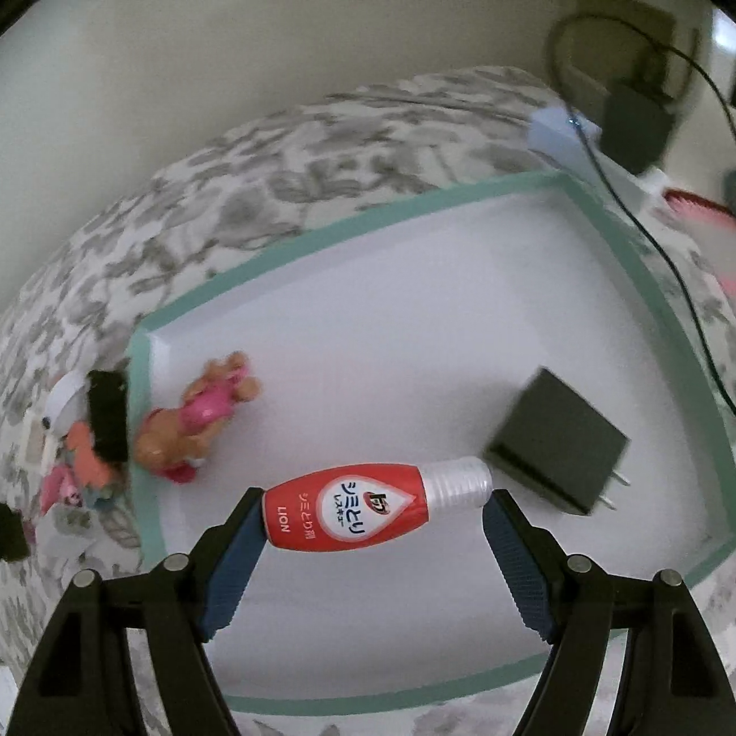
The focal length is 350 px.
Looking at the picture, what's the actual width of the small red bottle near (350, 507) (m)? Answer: 0.025 m or so.
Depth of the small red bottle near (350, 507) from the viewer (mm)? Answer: The camera is 102 mm from the small red bottle near (350, 507).
